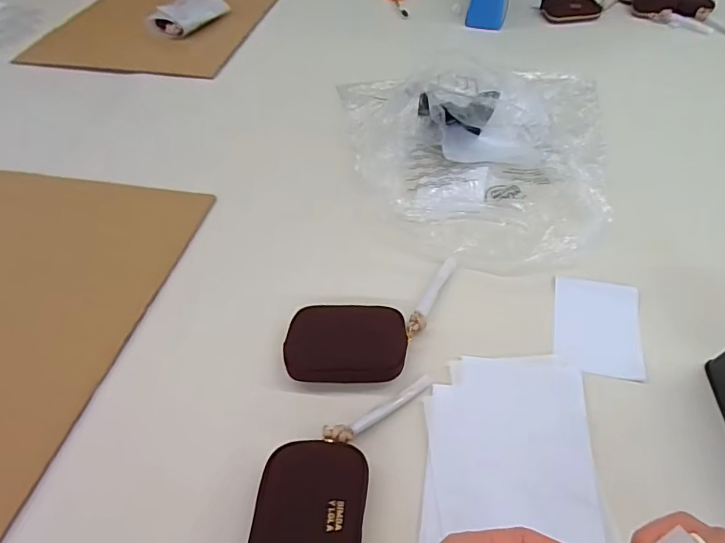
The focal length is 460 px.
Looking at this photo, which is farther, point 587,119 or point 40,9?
point 40,9

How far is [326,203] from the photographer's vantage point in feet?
1.95

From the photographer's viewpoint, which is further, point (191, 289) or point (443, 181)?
point (443, 181)

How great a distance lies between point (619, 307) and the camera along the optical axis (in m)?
0.46

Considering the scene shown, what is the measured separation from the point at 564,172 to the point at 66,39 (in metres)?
0.91

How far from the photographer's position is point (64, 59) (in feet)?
2.89

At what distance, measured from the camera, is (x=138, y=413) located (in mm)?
443

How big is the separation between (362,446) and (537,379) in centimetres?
17.6

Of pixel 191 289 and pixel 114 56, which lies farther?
pixel 114 56

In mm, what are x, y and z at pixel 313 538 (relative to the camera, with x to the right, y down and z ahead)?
(-35, 198, 336)

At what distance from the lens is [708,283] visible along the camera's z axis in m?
0.47

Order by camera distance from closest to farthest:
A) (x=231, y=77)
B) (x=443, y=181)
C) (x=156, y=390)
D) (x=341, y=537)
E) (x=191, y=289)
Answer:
1. (x=341, y=537)
2. (x=156, y=390)
3. (x=191, y=289)
4. (x=443, y=181)
5. (x=231, y=77)

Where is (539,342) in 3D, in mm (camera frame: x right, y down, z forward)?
(182, 74, 452)

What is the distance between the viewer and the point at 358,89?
754mm

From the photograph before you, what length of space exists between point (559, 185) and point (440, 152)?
0.17 metres

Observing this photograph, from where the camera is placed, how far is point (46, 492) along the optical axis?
40.3cm

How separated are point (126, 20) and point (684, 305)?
1.02 m

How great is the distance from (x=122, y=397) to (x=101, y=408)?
0.061 feet

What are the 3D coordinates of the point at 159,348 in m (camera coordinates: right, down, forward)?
(-0.199, 0.078, 0.477)

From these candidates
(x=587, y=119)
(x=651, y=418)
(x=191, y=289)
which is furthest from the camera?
(x=587, y=119)

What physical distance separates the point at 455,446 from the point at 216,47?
0.84m

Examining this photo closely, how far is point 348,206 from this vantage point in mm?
588

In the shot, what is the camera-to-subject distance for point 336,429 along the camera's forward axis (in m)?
0.39
